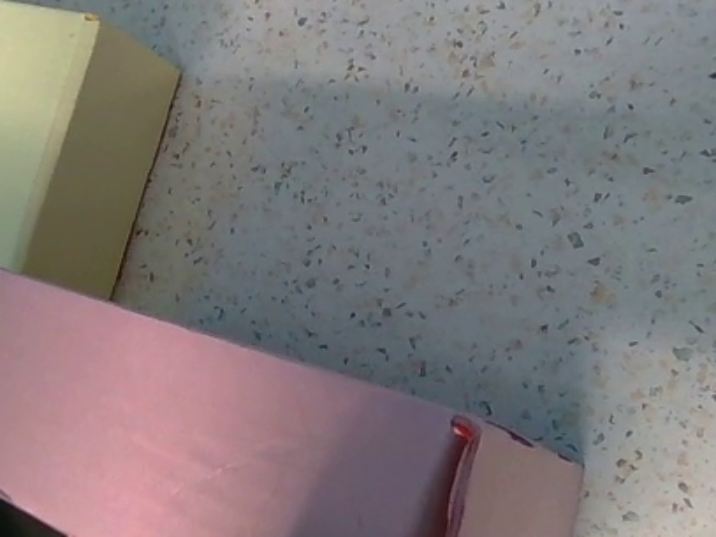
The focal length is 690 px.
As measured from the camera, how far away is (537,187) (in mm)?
193

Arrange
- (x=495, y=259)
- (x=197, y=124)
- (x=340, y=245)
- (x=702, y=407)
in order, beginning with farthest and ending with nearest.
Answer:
1. (x=197, y=124)
2. (x=340, y=245)
3. (x=495, y=259)
4. (x=702, y=407)

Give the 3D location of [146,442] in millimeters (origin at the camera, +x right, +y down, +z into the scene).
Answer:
(-35, 29, 113)

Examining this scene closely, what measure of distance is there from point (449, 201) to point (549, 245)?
33 millimetres

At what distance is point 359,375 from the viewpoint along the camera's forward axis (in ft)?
0.687

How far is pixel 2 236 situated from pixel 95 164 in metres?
0.039

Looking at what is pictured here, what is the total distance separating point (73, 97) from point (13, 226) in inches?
1.83

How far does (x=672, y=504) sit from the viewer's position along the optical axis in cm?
16.3

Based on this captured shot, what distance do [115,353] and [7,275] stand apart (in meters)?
0.037

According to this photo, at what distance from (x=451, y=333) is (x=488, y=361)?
0.014 m

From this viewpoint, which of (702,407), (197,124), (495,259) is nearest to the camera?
(702,407)

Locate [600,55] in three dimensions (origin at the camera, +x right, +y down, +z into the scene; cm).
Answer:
(6.6, -5.8, 19.0)

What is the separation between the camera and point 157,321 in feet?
0.393

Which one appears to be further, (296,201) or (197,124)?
(197,124)

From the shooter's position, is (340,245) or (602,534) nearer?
(602,534)

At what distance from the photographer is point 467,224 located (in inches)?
7.90

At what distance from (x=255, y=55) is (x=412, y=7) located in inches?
2.35

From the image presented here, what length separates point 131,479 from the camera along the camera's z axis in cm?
11.2

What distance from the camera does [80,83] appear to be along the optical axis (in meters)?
0.226

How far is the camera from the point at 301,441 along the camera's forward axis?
0.100m

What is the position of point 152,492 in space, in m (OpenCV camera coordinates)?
(-0.033, 0.036, 0.109)

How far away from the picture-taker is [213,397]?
0.360 feet

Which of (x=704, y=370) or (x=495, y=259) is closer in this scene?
(x=704, y=370)
